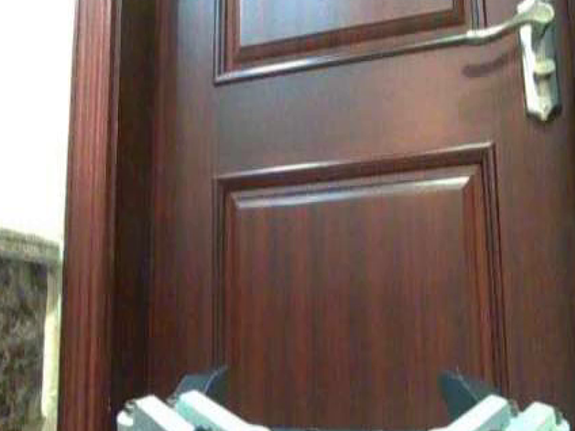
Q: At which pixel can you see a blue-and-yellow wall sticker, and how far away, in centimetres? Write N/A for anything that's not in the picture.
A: N/A
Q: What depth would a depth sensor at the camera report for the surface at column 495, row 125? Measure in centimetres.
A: 63.8 cm.
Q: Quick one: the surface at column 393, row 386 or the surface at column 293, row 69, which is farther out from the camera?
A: The surface at column 293, row 69.
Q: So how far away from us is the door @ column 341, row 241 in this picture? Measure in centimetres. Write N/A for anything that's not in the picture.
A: 68.3 cm.
